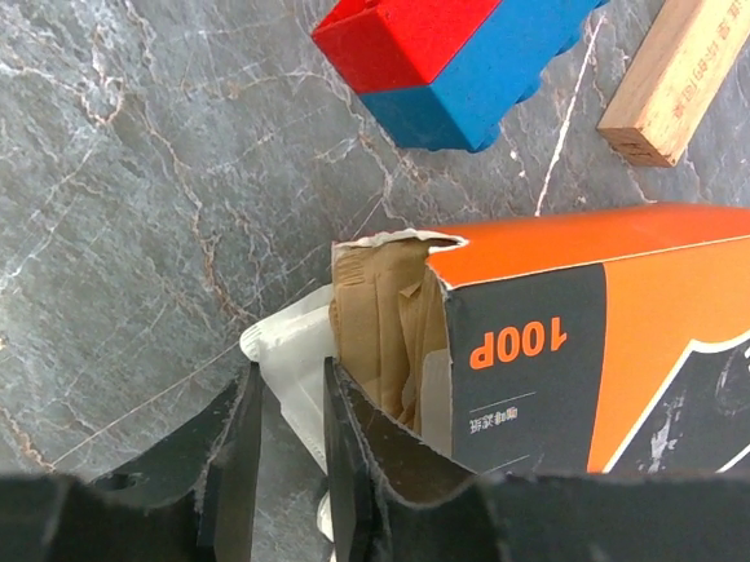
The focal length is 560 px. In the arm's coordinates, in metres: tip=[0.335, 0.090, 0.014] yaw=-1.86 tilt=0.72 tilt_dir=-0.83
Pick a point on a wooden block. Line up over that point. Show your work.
Wooden block: pixel (701, 29)
Going straight down, the gripper lands at: (291, 374)
Gap right in the picture: about 0.130 m
Gap up in the picture: about 0.093 m
Picture right, in the arm's axes = (cos(yaw), sin(yaw)) = (cos(-1.86), sin(-1.86)) = (-0.285, -0.958)
Picture up, in the arm's axes = (-sin(yaw), cos(yaw)) = (0.958, -0.285)
Move = gap right * picture right + gap up * picture up = 0.130 * (-0.285, -0.958) + 0.093 * (0.958, -0.285) = (0.052, -0.151) m
Target = tip + move = (0.335, 0.090) + (0.052, -0.151) = (0.387, -0.061) m
Length of the move = sqrt(0.052^2 + (-0.151)^2) = 0.160 m
Lined up before the move (within 0.02 m)? 0.160 >= 0.02, so no
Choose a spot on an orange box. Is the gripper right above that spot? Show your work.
Orange box: pixel (629, 319)
Going straight down, the gripper lands at: (291, 374)
Gap right in the picture: about 0.064 m
Gap up in the picture: about 0.021 m
Picture right, in the arm's axes = (cos(yaw), sin(yaw)) = (cos(-1.86), sin(-1.86)) = (-0.285, -0.958)
Picture up, in the arm's axes = (-sin(yaw), cos(yaw)) = (0.958, -0.285)
Move = gap right * picture right + gap up * picture up = 0.064 * (-0.285, -0.958) + 0.021 * (0.958, -0.285) = (0.002, -0.067) m
Target = tip + move = (0.335, 0.090) + (0.002, -0.067) = (0.337, 0.023) m
Length of the move = sqrt(0.002^2 + (-0.067)^2) = 0.067 m
Lined up (within 0.02 m)? 0.067 >= 0.02, so no
